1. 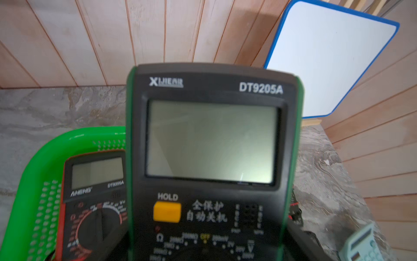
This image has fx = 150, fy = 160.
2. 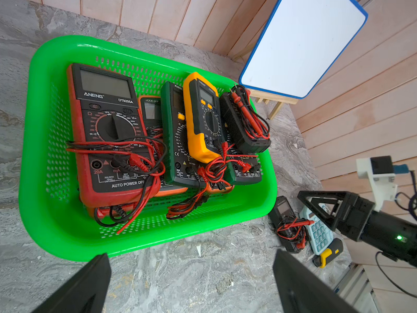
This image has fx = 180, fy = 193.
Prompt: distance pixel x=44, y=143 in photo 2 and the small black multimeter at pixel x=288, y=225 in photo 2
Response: Approx. 0.464 metres.

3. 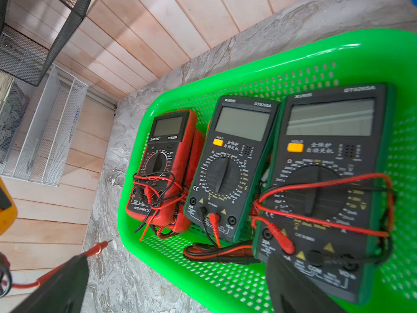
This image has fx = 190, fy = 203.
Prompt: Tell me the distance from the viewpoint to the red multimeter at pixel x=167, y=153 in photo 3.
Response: Approx. 0.309 metres.

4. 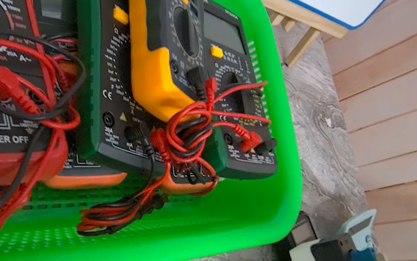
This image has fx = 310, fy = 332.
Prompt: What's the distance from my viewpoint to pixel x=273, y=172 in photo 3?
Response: Approx. 0.206 metres.

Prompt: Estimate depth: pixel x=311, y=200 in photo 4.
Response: Approx. 0.523 metres.

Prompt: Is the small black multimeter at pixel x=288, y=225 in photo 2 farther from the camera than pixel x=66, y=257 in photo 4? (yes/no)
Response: Yes.

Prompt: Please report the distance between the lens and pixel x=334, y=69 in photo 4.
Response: Approx. 0.758 metres.

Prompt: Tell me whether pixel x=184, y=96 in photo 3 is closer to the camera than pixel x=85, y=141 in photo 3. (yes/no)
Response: Yes.

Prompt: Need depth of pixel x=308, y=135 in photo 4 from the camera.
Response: Approx. 0.576 metres.

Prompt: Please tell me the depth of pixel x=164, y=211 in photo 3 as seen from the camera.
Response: Approx. 0.268 metres.

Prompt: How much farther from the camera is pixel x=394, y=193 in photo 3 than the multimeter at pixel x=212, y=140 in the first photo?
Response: 0.103 metres.

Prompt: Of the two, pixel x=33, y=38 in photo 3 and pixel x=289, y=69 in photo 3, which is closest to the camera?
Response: Pixel x=289, y=69 in photo 3.

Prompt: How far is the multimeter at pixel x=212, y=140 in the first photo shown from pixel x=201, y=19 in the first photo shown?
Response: Approx. 0.340 metres.

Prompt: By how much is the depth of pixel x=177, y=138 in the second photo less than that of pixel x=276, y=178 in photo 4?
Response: 0.055 metres.

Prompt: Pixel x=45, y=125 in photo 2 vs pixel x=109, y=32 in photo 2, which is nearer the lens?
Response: Pixel x=45, y=125 in photo 2.

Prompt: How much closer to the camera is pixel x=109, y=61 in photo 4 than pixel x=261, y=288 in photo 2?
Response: 0.160 metres.

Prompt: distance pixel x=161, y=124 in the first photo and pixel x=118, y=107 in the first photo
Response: Approx. 0.347 metres.

